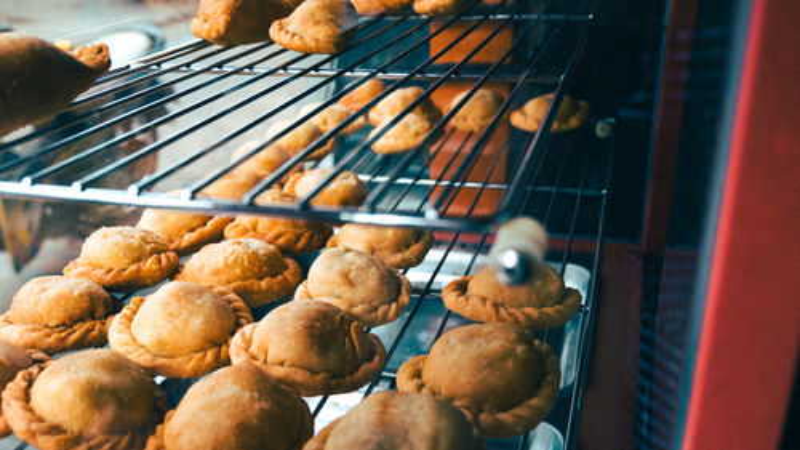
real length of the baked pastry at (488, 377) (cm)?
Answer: 9.8
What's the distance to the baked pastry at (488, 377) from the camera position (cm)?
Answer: 56.4
